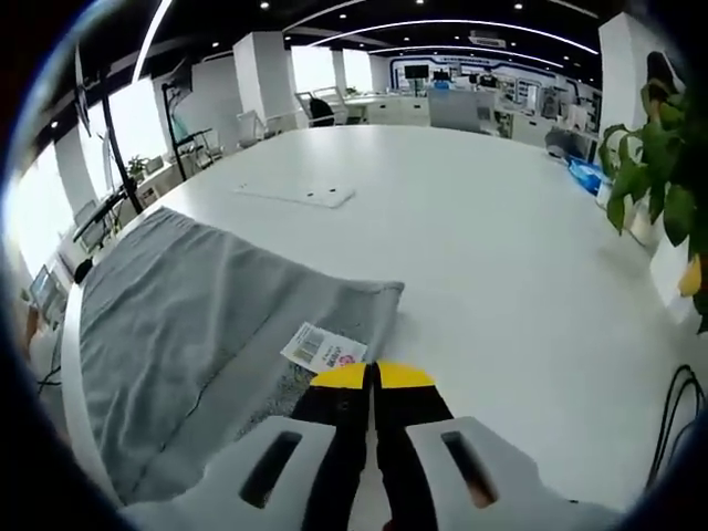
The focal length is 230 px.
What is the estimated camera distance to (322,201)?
31.4cm

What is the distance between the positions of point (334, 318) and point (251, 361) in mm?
70

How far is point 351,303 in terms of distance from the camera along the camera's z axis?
6.64 inches

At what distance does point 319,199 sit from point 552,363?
1.074ft

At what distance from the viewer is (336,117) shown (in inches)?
88.49

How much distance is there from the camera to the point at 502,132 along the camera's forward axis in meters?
1.80

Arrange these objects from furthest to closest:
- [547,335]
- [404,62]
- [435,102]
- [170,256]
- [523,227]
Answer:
[404,62], [435,102], [170,256], [523,227], [547,335]

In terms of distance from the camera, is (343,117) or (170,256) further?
(343,117)

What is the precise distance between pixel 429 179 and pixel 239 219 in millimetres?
296

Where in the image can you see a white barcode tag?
[323, 349]

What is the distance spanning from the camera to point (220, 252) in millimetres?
248

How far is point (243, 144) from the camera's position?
2623mm

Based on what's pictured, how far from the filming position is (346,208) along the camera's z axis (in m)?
0.29

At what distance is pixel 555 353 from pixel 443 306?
0.10 meters

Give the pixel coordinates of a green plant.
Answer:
[654, 166]

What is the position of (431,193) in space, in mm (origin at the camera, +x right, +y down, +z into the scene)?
(90, -90, 305)

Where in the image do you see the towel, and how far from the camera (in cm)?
(188, 300), 19.2 cm

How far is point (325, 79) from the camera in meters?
4.67

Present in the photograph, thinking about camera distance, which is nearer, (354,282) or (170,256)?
(354,282)

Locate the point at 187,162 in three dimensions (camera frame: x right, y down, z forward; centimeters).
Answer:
(-174.1, -94.2, 165.1)

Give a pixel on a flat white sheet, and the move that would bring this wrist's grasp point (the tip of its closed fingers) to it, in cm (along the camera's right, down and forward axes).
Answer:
(300,195), offset (-11.2, -15.2, 21.3)
